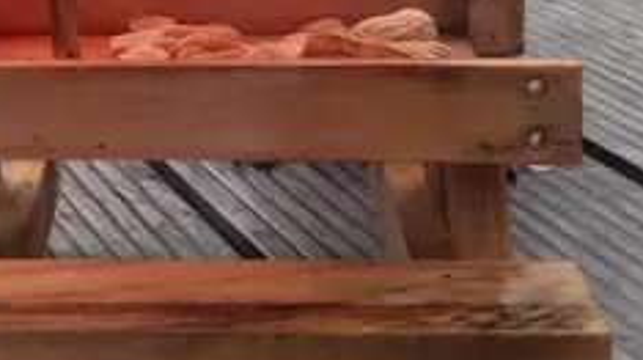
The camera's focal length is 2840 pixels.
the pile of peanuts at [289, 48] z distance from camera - 96.0 cm
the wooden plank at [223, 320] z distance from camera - 85.4 cm
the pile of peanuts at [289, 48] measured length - 11.3 cm
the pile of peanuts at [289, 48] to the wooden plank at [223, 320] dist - 13.5 cm
